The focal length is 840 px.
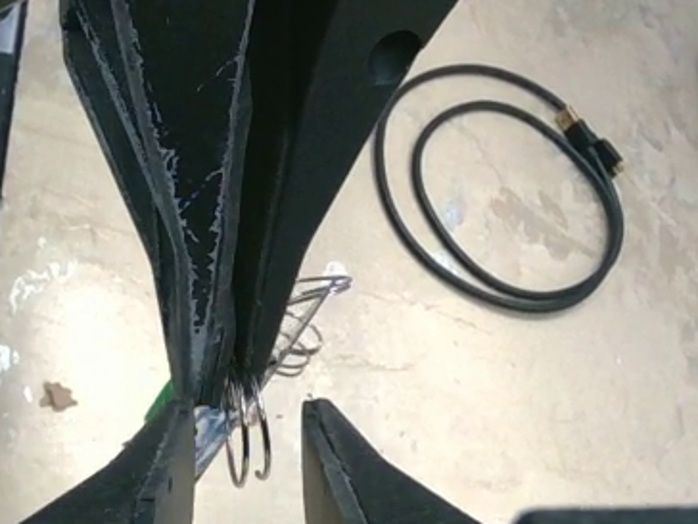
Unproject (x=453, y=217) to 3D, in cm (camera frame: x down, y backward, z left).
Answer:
(-2.7, -50.7, -6.1)

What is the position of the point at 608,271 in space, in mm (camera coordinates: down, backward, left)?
(5, -534, -159)

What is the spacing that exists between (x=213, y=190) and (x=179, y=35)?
0.028 meters

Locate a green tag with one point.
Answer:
(160, 404)

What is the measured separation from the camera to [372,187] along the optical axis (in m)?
0.493

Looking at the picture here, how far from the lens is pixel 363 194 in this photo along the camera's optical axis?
1.603ft

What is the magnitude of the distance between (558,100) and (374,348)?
0.243m

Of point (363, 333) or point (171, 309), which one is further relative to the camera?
point (363, 333)

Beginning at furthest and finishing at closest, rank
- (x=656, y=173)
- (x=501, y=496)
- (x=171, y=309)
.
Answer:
(x=656, y=173)
(x=501, y=496)
(x=171, y=309)

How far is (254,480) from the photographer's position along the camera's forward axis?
0.390 m

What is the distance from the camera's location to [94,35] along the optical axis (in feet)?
0.456

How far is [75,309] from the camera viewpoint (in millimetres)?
392

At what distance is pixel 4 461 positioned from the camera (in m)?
0.351

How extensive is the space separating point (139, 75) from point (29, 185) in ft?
1.090

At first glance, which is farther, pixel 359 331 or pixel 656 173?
pixel 656 173

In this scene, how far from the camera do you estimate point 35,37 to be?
0.449 m

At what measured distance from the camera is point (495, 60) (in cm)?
58.4

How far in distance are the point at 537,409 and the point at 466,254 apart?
96 mm

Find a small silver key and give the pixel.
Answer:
[208, 436]
